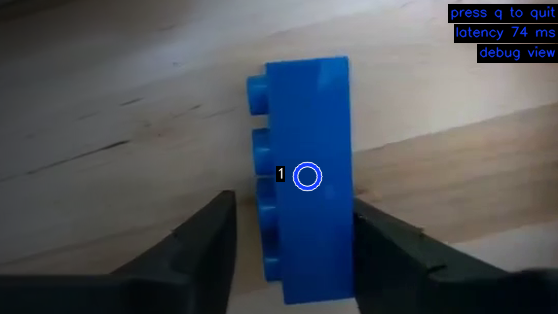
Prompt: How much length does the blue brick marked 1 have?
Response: 6.4 cm

